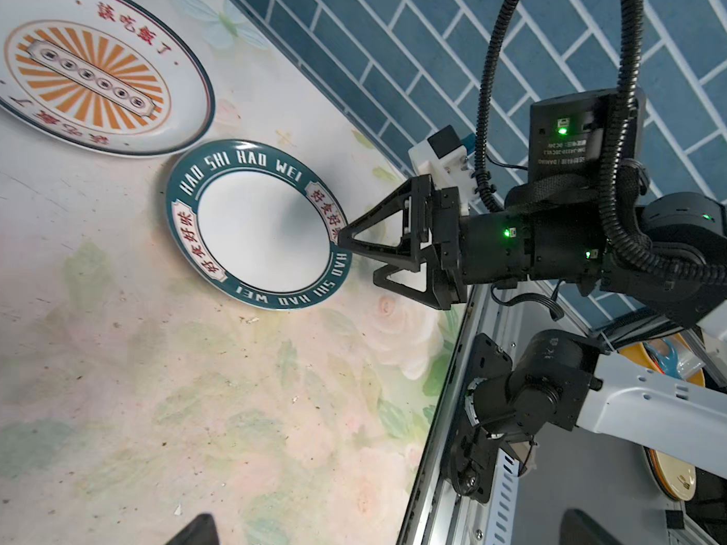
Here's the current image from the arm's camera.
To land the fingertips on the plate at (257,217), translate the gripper 0.132 metres to the left, 0.018 metres up and 0.312 metres forward.
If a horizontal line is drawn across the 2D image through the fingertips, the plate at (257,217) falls above it.
